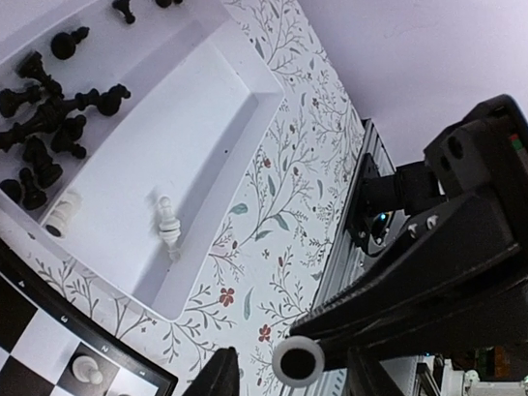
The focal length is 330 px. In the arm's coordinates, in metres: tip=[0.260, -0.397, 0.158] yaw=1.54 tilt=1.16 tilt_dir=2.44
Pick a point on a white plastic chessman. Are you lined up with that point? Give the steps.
White plastic chessman: at (85, 369)
Where the gripper would land if lowered straight down: (293, 361)
Offset right in the picture ≈ -0.016 m
Offset up in the picture ≈ -0.026 m
Picture right, in the arm's axes = (cos(yaw), sin(yaw)) = (cos(1.54), sin(1.54)) = (0.031, 1.000)
Picture up, in the arm's axes = (-sin(yaw), cos(yaw)) = (-1.000, 0.031)
Move = offset right × picture right + offset up × picture up = -0.016 × (0.031, 1.000) + (-0.026) × (-1.000, 0.031) = (0.026, -0.017) m
New position = tip + move = (0.260, -0.397) + (0.026, -0.017) = (0.286, -0.414) m
Length of the move = √(0.026² + (-0.017)²) = 0.031 m
Lined up (within 0.02 m)? 0.031 ≥ 0.02, so no
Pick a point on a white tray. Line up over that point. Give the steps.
White tray: at (182, 141)
Where the gripper would land if lowered straight down: (293, 361)
Offset right in the picture ≈ 0.049 m, ignoring height (the point only appears left of the landing spot because of the viewpoint)
Offset up in the picture ≈ 0.150 m
Picture right, in the arm's axes = (cos(yaw), sin(yaw)) = (cos(1.54), sin(1.54)) = (0.031, 1.000)
Picture up, in the arm's axes = (-sin(yaw), cos(yaw)) = (-1.000, 0.031)
Move = offset right × picture right + offset up × picture up = 0.049 × (0.031, 1.000) + 0.150 × (-1.000, 0.031) = (-0.148, 0.054) m
New position = tip + move = (0.260, -0.397) + (-0.148, 0.054) = (0.112, -0.343) m
Length of the move = √((-0.148)² + 0.054²) = 0.158 m
Lined up before the move (within 0.02 m)? 0.158 ≥ 0.02, so no
